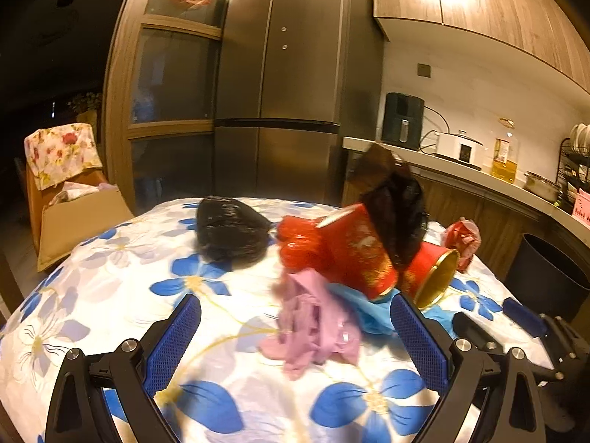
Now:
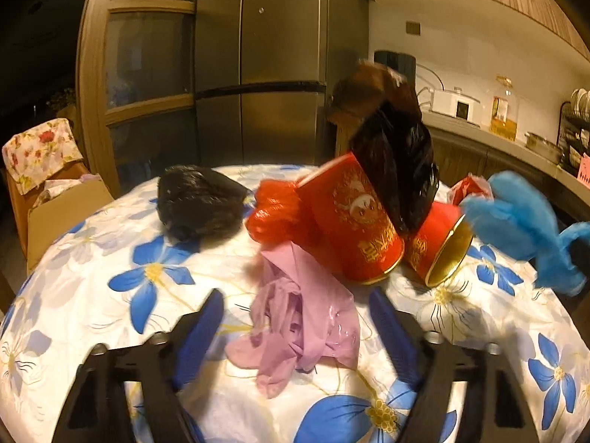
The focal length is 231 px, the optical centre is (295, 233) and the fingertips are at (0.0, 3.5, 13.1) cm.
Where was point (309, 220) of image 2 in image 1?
[325, 252]
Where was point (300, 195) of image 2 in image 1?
[320, 233]
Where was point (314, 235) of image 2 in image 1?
[329, 264]
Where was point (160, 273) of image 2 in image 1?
[200, 284]
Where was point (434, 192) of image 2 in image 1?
[423, 235]
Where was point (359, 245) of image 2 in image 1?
[363, 273]
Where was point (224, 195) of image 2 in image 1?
[255, 226]
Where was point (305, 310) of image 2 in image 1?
[323, 318]
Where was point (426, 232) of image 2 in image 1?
[415, 267]
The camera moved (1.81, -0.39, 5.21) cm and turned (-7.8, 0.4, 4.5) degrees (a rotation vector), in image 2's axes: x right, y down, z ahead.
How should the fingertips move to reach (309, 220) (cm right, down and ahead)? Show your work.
Match in image 1: (325, 252)
Lens distortion: too large to triangulate
Depth ≈ 16.2 cm
Right of the camera = (x - centre x) * depth / focal length = (309 - 295) * 16.2 / 231 = 1.0 cm
Down from the camera = (y - centre y) * depth / focal length = (220 - 233) * 16.2 / 231 = -0.9 cm
Offset = (right, down, depth) - fingertips = (1.0, -0.9, 16.2) - (0.0, 3.5, 13.1) = (1.0, -4.4, 3.1) cm
Would the fingertips close on that exact spot? no
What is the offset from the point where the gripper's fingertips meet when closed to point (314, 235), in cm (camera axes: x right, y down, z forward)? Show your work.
Match in image 1: (329, 264)
Lens distortion: small
Corrected for the turn = (329, 264) rotated by (7.8, -0.4, -4.5) degrees = (328, 230)
Disparity in x = 328 - 314 = 14 px
Pixels from centre = 328 - 295 = 33 px
Depth = (focal length * move right - pixels from centre * move ahead) / disparity = (231 * 1.81 - 33 * 5.21) / 14 = (418.11 - 171.93) / 14 = 246.18 / 14 = 17.6 cm
Right of the camera = (x - centre x) * depth / focal length = (314 - 295) * 17.6 / 231 = 1.4 cm
Down from the camera = (y - centre y) * depth / focal length = (235 - 233) * 17.6 / 231 = 0.2 cm
Offset = (right, down, depth) - fingertips = (1.4, 0.2, 17.6) - (0.0, 3.5, 13.1) = (1.4, -3.3, 4.5) cm
Would the fingertips close on that exact spot? no
